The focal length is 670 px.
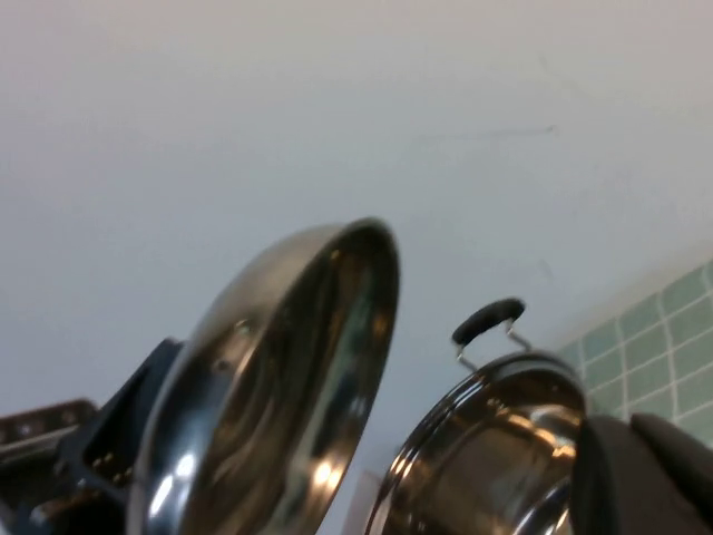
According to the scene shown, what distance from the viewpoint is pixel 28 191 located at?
0.765 m

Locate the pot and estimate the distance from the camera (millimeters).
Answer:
(490, 446), 576 millimeters

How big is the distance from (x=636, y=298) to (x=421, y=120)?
28.5 cm

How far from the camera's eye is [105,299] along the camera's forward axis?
2.773 feet

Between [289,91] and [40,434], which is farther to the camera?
[289,91]

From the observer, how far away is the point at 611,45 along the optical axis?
1.822 ft

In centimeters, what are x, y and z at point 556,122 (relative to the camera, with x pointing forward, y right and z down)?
(60.5, 17.9, -14.2)

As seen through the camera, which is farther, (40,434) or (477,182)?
(477,182)

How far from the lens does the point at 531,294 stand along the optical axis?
727 millimetres

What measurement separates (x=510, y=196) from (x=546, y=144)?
0.063m

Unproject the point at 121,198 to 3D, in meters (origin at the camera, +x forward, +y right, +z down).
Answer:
(0.743, -0.254, -0.091)

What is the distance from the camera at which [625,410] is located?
59.4cm

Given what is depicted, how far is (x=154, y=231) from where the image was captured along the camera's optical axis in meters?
0.761

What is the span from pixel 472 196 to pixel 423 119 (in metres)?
0.093

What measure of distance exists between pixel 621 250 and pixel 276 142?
35.6 centimetres

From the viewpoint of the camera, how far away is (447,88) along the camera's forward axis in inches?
23.93

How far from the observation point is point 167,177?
0.714 metres

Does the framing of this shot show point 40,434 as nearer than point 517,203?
Yes
